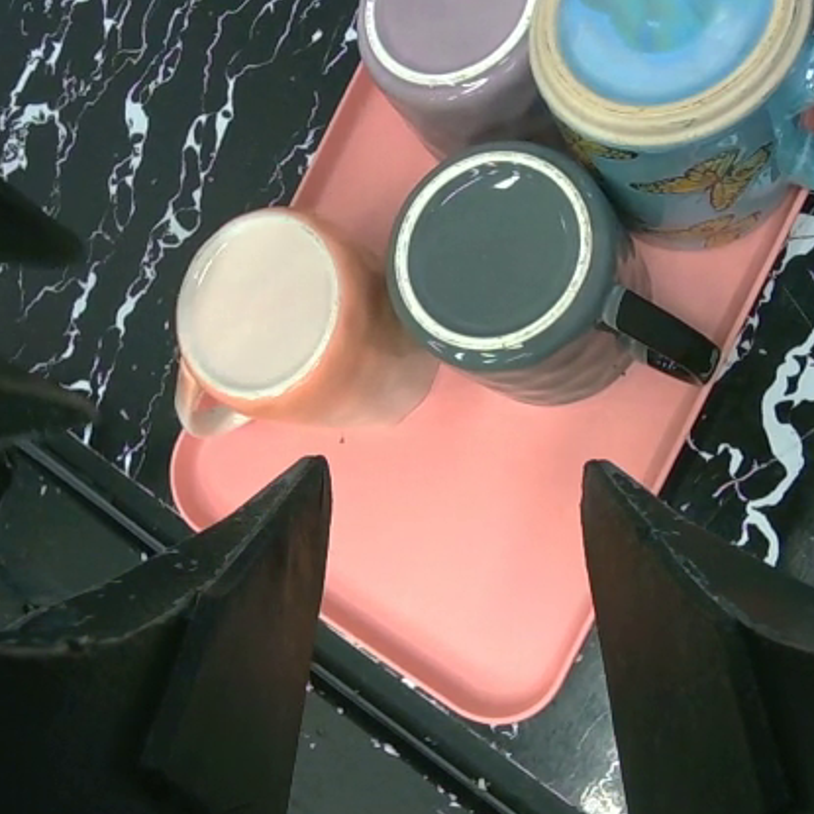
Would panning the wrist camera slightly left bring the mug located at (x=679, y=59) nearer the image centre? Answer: no
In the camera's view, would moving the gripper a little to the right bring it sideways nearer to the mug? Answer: yes
